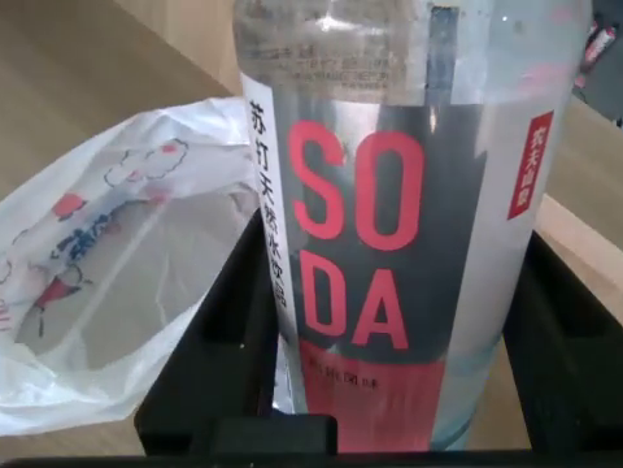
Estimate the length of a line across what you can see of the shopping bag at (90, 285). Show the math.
Actual size ≈ 24.1 cm
Endpoints: (69, 152), (113, 420)
Size in pixels = √((113 - 69)² + (420 - 152)²) = 272 px
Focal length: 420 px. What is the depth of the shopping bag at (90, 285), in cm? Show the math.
Depth = focal length × actual size / size in pixels = 420 × 24.1 / 272 = 37.2 cm
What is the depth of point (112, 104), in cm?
54.1
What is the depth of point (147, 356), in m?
0.36
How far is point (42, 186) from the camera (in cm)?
37.4
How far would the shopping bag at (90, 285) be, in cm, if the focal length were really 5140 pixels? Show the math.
Depth = focal length × actual size / size in pixels = 5140 × 24.1 / 272 = 455.4 cm
